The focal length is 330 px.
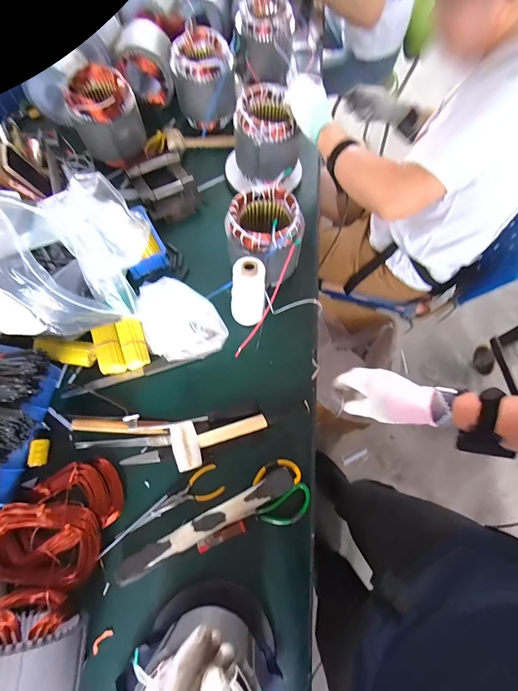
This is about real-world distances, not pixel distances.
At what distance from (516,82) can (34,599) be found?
3.934 feet

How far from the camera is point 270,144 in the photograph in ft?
2.45

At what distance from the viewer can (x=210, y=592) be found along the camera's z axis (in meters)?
0.56

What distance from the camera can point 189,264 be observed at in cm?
90.3

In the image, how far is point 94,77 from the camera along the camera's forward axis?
2.564 ft

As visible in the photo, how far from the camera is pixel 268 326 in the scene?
702mm

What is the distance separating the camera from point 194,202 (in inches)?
32.87

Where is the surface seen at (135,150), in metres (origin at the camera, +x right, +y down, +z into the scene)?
(-0.325, -0.511, 0.875)

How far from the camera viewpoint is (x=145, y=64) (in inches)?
34.08

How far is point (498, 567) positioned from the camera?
369 mm

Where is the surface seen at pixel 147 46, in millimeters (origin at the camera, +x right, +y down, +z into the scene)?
(-292, -784, 872)

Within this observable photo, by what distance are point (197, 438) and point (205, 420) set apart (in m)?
0.04

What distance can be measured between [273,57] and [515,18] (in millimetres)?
566

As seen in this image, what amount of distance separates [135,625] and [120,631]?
0.02m

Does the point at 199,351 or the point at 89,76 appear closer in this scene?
the point at 199,351

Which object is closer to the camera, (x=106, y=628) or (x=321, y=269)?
(x=106, y=628)

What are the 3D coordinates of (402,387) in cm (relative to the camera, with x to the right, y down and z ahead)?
(20.7, 6.0, 48.2)

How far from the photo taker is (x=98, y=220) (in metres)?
0.61

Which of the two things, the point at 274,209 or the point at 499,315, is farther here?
the point at 499,315

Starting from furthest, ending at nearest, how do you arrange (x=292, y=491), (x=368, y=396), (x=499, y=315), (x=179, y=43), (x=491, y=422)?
(x=499, y=315)
(x=179, y=43)
(x=292, y=491)
(x=368, y=396)
(x=491, y=422)

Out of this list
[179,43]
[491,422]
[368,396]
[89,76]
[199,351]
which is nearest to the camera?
[491,422]

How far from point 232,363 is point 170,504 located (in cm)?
28.6

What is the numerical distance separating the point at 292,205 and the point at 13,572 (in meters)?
0.80
